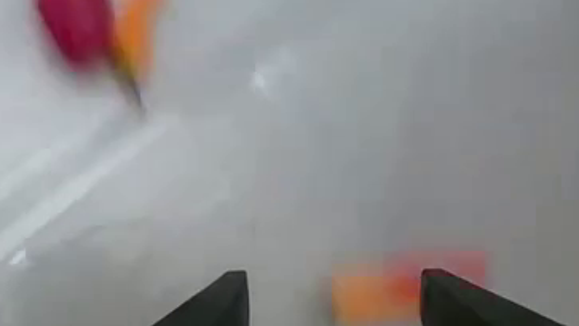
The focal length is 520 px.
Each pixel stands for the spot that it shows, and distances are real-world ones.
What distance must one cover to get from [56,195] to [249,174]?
0.075 meters

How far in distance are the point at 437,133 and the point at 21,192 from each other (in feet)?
0.624

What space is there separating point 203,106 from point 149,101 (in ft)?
0.072

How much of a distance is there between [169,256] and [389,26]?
15.7cm

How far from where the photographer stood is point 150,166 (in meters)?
0.201

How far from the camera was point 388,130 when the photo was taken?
251 mm

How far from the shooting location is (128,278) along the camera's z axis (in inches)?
7.45

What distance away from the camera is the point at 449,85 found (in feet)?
0.896

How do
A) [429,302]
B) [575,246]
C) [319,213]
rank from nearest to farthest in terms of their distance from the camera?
1. [429,302]
2. [319,213]
3. [575,246]

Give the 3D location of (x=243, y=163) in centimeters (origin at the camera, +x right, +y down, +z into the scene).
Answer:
(-1.9, 0.1, 21.7)

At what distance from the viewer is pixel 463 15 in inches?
11.32

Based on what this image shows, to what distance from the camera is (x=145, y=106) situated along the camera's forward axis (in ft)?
0.675

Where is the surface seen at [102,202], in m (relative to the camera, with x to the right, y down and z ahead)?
(-0.070, 0.015, 0.191)

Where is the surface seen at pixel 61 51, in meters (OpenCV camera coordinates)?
(-0.082, -0.040, 0.189)

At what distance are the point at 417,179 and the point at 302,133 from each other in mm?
64

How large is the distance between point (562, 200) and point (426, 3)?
0.133 meters

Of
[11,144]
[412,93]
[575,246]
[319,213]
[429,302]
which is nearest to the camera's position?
[429,302]

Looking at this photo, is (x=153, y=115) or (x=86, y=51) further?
(x=153, y=115)

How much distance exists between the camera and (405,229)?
24.4 cm

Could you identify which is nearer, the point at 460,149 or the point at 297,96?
the point at 297,96

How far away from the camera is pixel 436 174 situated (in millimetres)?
258

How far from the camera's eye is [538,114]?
0.297 meters

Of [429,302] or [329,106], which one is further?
[329,106]
